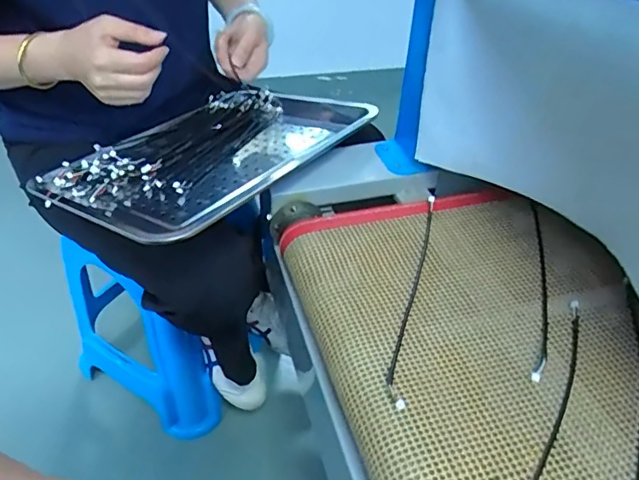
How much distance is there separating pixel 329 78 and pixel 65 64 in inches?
60.61

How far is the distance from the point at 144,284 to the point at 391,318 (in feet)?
1.119

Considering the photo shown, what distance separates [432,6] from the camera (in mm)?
591

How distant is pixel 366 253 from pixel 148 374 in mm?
603

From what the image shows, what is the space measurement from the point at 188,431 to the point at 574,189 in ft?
2.685

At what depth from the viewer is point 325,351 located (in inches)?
18.43

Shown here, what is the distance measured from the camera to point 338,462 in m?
0.924

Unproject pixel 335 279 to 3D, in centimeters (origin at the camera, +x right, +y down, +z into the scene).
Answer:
(1.6, 4.0, 51.7)

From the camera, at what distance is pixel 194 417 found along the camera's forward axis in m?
0.994

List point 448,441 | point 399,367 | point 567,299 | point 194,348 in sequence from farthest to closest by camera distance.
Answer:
point 194,348
point 567,299
point 399,367
point 448,441

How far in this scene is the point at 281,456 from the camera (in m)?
0.965

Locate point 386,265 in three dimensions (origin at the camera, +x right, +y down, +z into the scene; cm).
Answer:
(6.7, 2.6, 52.5)

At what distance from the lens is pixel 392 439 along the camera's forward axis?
388mm

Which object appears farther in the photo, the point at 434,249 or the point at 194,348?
the point at 194,348

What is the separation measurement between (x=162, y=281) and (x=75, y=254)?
0.381 meters

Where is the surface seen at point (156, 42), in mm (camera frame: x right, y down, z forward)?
(-187, -227, 577)

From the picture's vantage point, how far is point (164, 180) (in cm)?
62.2

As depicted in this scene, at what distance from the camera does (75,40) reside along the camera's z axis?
576mm

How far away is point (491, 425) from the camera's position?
395mm

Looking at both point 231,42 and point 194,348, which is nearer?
point 231,42

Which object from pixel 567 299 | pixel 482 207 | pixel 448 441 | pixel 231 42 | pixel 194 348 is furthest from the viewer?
pixel 194 348

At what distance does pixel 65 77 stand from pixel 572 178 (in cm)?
58.7

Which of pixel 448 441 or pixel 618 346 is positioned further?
pixel 618 346
